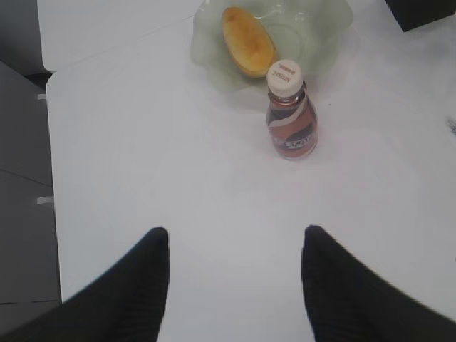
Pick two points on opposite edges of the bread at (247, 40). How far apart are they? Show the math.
True span: about 5.6 cm
Edge pixels: (229, 51), (265, 30)
Span in the image = sqrt((265 - 229)^2 + (51 - 30)^2) = 42 px
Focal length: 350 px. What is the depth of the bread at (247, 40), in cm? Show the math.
Depth = focal length * true span / span in the image = 350 * 5.6 / 42 = 46.7 cm
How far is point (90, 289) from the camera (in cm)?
8.1
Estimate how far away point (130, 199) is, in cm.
50.2
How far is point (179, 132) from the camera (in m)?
0.518
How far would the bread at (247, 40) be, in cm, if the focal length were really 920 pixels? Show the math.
Depth = focal length * true span / span in the image = 920 * 5.6 / 42 = 122.7 cm
